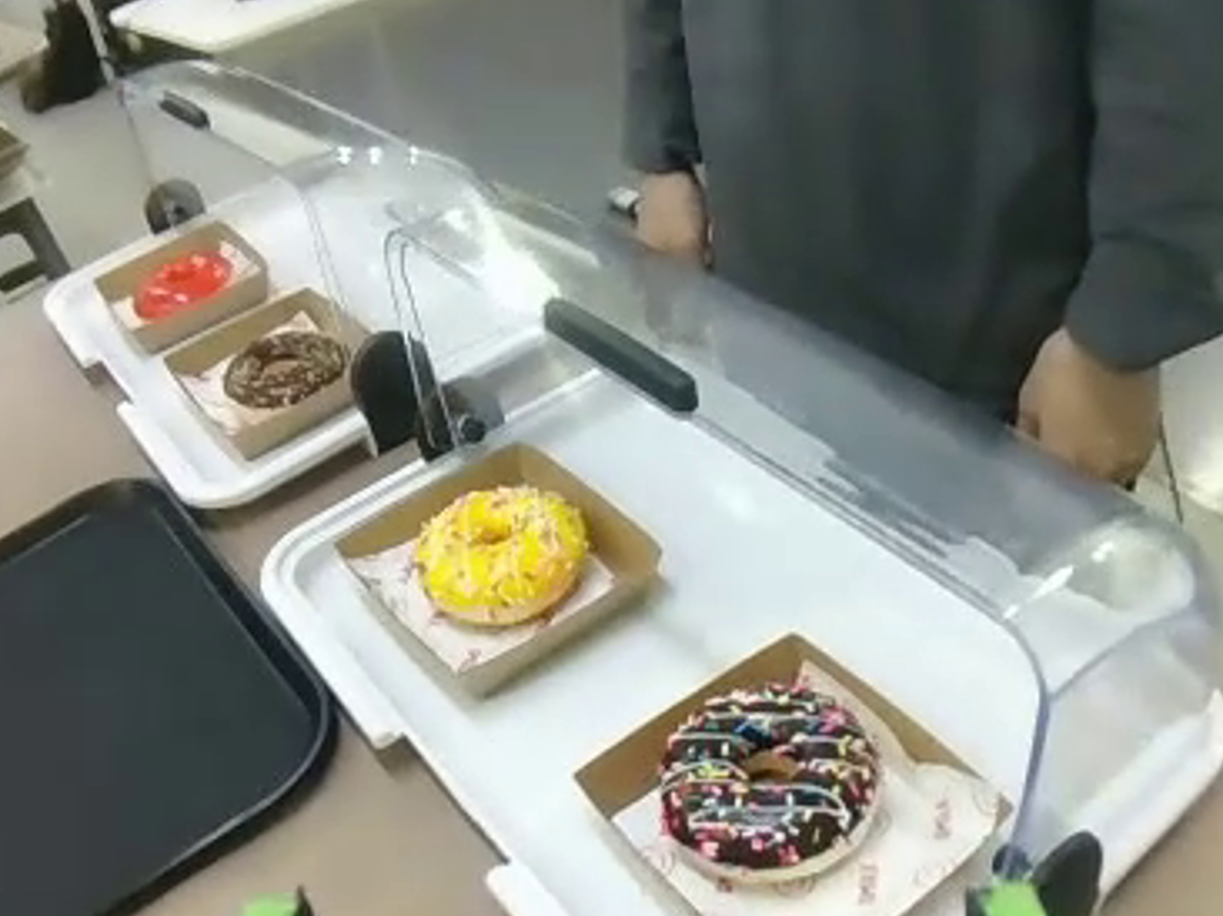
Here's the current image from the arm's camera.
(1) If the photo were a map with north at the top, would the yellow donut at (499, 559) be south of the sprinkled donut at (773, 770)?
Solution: no
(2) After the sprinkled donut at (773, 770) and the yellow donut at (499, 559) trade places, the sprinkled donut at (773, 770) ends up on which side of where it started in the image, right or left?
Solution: left
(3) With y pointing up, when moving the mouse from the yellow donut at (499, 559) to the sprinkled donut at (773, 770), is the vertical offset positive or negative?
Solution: negative
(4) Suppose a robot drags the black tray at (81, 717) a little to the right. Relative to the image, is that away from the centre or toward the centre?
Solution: toward the centre
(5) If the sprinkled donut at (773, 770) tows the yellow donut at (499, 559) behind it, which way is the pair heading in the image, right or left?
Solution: right
